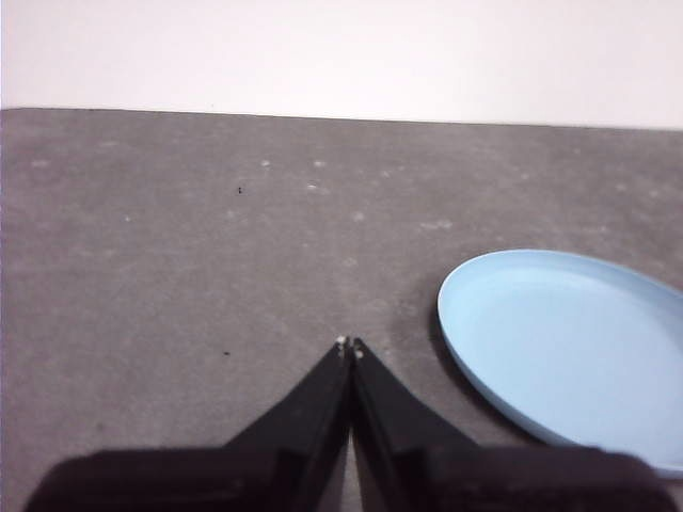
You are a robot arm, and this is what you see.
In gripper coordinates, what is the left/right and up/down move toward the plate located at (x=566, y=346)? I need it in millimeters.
146 mm to the right; 102 mm down
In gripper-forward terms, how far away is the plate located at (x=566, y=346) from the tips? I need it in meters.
around 0.184 m
